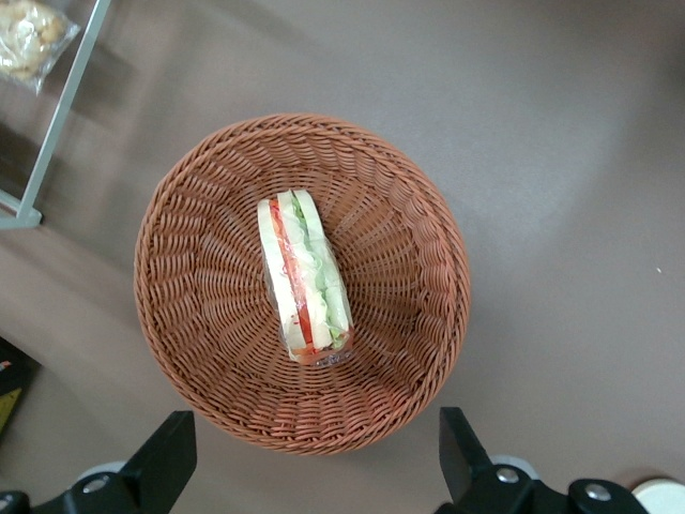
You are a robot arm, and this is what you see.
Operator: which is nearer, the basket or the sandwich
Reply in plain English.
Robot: It looks like the sandwich is nearer.
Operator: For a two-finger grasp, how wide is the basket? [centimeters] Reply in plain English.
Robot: The basket: about 29 cm.
